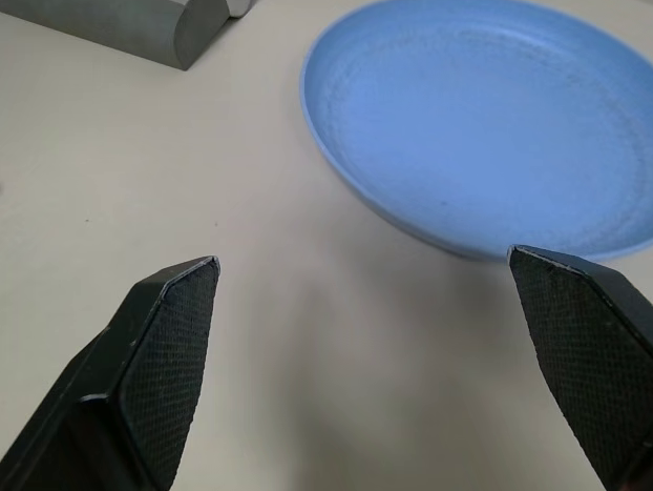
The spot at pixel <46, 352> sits 148 millimeters from the camera.
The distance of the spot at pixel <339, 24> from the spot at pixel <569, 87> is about 143 millimeters.
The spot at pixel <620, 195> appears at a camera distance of 198 millimeters.
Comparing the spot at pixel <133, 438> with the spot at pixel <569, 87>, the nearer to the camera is the spot at pixel <133, 438>.
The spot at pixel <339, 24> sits 230 millimeters from the camera.
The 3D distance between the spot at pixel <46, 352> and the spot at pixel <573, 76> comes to 304 millimeters.
